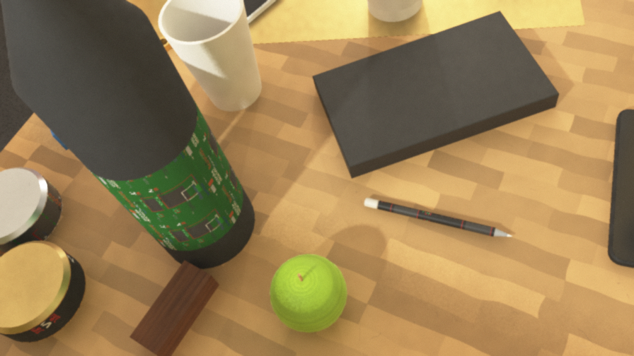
Guess how far the block seen at (175, 310) is from the lens. Measure in m. -> 0.478 metres
Guess how far the cup seen at (218, 54) is from the lens. Measure in m. -> 0.525 metres
Guess how far the can seen at (38, 291) is from the lens. Measure in m. -> 0.495 metres
Guess how far the pen seen at (434, 217) is from the lens. Measure in m. -> 0.498 metres
Guess how far the point at (88, 109) is from the lens. Measure in m. -> 0.325 metres
Guess how far the point at (444, 43) is from the lens. Measure in m. -> 0.578 metres
Which of the point at (439, 315) and the point at (506, 69) is at the front, depth-wise? -> The point at (439, 315)
